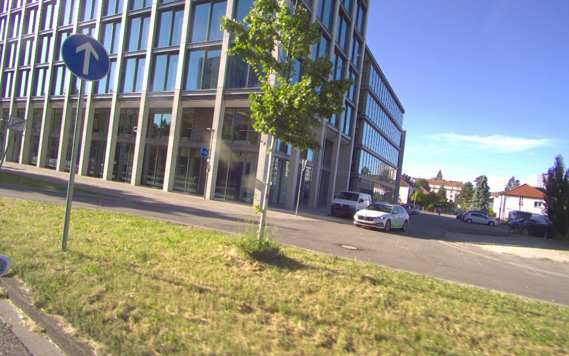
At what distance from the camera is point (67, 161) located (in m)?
31.5

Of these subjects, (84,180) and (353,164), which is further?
(353,164)

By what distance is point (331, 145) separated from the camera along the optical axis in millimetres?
32719

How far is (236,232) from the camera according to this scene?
839cm

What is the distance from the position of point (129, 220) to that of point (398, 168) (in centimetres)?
5666

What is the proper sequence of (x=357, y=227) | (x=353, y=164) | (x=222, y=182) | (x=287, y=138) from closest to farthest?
(x=287, y=138)
(x=357, y=227)
(x=353, y=164)
(x=222, y=182)

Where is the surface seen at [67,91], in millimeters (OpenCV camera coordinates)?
(-21496, -8894, 28754)

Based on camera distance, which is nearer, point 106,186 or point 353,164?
point 106,186

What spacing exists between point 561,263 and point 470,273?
6700 millimetres

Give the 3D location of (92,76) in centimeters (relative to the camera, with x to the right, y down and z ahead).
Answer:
(-274, -149, 414)

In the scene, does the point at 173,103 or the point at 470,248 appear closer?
the point at 470,248

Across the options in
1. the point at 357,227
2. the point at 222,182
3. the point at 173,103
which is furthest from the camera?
the point at 222,182

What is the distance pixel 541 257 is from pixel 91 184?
25535mm

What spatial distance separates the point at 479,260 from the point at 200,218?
971cm

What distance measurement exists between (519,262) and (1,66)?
52092 millimetres

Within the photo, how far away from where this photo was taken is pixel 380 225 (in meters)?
14.8

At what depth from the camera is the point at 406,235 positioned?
15159mm

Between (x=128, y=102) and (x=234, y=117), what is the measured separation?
1006cm

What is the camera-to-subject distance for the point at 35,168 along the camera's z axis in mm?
29133

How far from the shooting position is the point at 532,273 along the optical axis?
27.6ft

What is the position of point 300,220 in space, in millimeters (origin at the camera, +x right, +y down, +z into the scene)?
(769, 1789, 15546)

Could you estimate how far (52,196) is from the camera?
11710 millimetres

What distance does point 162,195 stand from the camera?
765 inches
